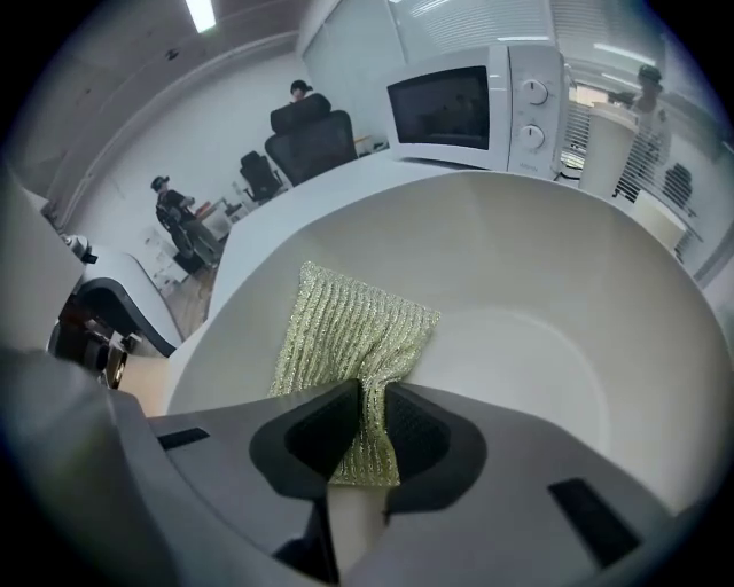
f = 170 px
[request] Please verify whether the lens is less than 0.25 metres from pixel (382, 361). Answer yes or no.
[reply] Yes
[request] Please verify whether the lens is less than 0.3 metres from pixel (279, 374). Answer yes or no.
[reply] Yes
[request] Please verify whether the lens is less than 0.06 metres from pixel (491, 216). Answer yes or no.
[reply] No
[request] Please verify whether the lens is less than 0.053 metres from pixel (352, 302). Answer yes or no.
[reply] No
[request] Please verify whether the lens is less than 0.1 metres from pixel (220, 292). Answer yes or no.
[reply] No
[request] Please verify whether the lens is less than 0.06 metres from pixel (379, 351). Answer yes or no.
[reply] No
